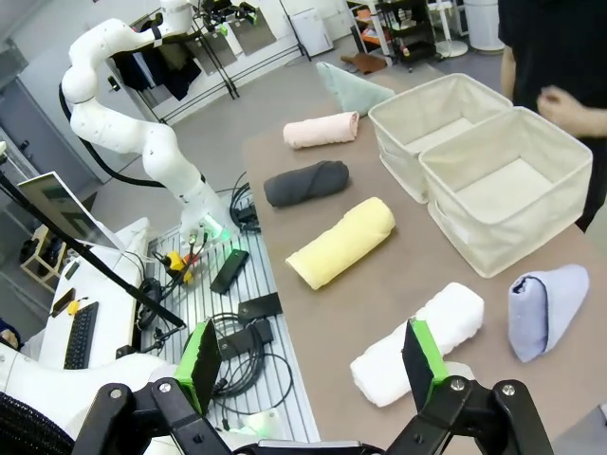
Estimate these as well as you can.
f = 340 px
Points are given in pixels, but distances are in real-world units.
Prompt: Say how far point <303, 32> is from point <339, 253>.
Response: 386.2 centimetres

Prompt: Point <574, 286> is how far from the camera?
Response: 39.0 centimetres

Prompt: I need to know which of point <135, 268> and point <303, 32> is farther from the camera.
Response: point <303, 32>

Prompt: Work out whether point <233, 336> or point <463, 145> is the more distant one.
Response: point <233, 336>

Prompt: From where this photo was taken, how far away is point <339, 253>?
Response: 64.0 centimetres

